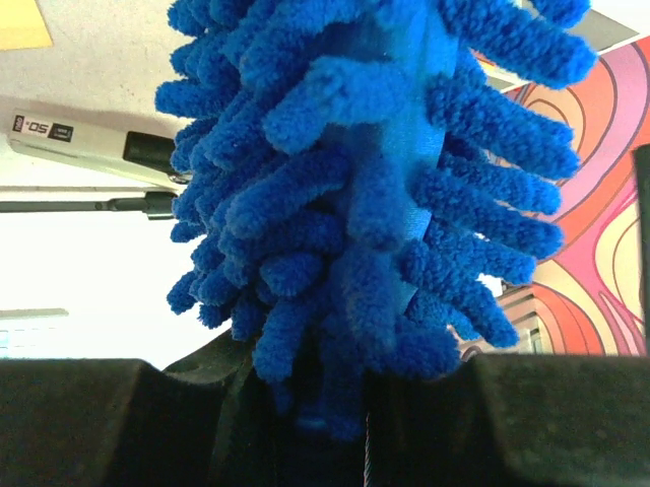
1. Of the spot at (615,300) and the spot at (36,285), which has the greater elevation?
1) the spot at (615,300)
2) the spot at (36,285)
1
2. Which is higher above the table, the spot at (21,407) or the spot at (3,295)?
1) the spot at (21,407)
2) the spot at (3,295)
1
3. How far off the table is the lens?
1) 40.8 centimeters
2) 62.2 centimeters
1
